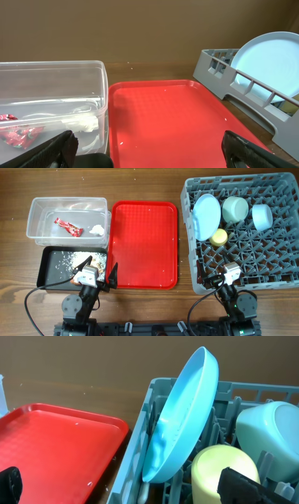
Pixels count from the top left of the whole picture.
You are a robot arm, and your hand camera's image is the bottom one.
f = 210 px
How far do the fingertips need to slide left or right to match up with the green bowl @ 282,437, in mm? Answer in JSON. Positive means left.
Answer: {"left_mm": -208}
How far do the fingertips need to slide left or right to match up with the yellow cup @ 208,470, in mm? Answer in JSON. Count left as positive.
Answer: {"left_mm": -85}
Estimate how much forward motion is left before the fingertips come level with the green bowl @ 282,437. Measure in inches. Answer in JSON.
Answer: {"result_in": 6.0}
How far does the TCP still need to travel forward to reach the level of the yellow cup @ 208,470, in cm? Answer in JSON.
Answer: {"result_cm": 8.4}
